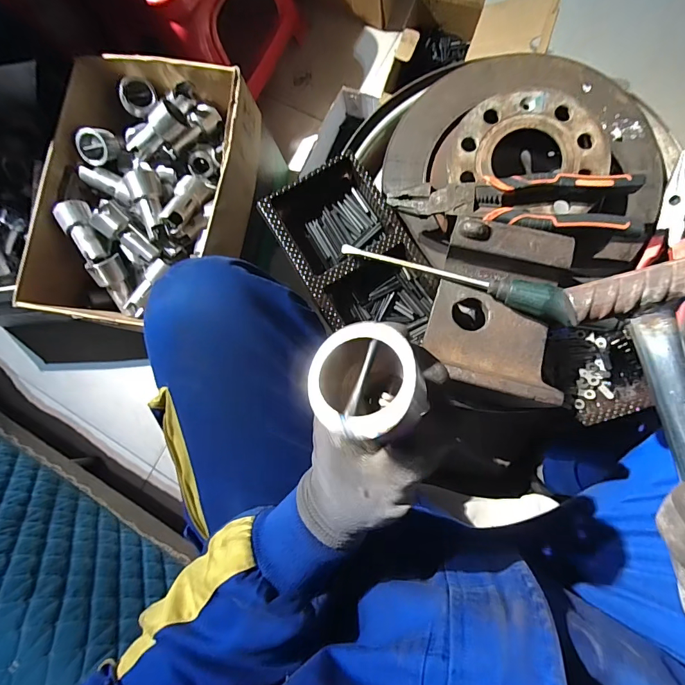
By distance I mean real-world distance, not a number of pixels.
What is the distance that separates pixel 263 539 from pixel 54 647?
31.9cm

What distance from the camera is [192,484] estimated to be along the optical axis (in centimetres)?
33.8

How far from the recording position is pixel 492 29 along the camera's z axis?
0.62 meters

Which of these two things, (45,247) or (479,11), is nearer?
(45,247)

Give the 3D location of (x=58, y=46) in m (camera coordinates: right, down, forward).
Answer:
(-0.434, -0.454, 0.590)

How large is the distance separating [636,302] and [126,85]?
65.2 centimetres

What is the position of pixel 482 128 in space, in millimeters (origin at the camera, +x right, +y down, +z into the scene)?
(135, -206, 369)

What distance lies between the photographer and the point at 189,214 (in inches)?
22.19

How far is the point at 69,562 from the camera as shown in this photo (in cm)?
48.1

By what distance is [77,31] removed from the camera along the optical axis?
1.965 feet

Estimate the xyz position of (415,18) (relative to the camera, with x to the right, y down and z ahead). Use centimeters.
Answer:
(12.9, -57.0, 66.8)

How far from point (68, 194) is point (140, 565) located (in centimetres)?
52.6

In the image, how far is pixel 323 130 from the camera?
68.6 centimetres

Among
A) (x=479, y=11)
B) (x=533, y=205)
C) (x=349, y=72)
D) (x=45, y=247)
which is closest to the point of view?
(x=533, y=205)

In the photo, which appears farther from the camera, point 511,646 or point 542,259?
point 542,259

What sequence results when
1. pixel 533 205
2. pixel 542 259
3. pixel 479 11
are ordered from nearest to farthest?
pixel 542 259 < pixel 533 205 < pixel 479 11

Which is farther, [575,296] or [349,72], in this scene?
[349,72]

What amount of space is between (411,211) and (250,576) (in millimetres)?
319

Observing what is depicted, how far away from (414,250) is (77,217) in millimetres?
474

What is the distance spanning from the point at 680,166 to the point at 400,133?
0.28 metres

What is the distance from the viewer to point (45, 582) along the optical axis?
0.45 metres

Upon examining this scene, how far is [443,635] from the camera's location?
0.21 metres

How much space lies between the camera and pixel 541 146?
40.2 centimetres
